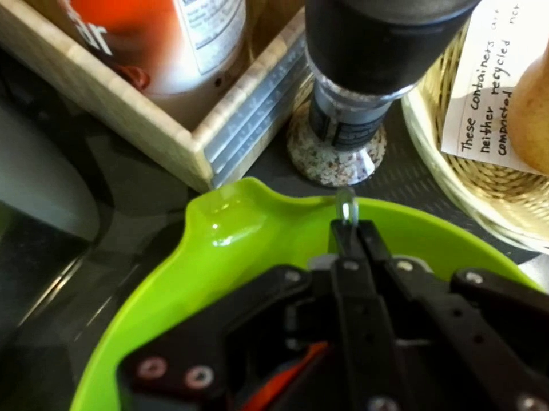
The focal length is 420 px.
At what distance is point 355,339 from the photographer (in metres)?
0.087

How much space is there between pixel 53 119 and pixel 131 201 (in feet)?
0.265

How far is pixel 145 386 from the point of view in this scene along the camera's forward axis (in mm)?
80

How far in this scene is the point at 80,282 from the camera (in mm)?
244

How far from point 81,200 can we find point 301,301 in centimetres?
13.5

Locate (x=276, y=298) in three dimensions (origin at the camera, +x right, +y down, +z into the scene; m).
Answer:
(0.001, 0.024, 0.109)

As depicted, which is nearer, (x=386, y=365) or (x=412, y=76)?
(x=386, y=365)

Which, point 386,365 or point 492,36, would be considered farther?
point 492,36

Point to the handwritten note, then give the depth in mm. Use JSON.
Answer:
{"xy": [488, 91], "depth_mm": 267}

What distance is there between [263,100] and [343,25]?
0.246 ft

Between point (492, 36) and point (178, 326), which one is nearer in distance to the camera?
point (178, 326)

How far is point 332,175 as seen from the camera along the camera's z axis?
0.248 m

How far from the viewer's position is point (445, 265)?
0.175 meters

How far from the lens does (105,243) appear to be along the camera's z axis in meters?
0.250

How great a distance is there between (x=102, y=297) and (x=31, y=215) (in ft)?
0.295

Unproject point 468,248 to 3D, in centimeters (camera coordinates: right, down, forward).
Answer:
(7.8, 1.7, 16.7)

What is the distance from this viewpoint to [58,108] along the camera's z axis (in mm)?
279

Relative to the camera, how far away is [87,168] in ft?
0.870
